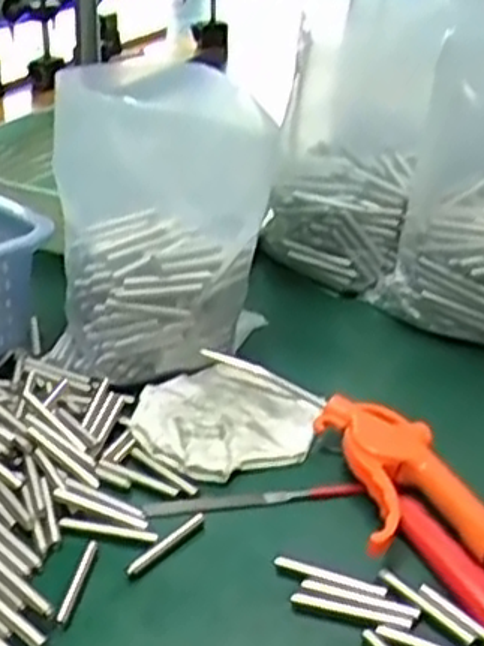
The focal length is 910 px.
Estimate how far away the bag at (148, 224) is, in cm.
60.2
